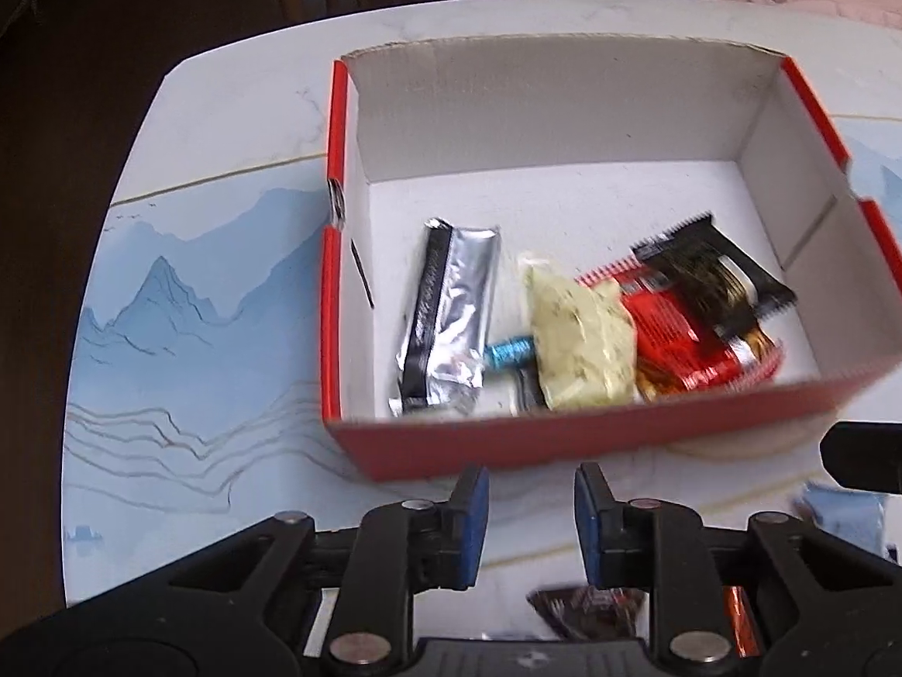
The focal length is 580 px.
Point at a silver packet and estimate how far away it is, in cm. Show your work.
Pixel: (449, 320)
Edges: (410, 314), (487, 329)
Span in the image = sqrt((487 - 410)^2 + (329 - 314)^2) = 78 px
Physical span: about 4.4 cm
Depth = focal length * physical span / span in the image = 580 * 4.4 / 78 = 32.7 cm
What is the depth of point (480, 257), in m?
0.337
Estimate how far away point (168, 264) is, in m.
0.343
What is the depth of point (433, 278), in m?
0.325
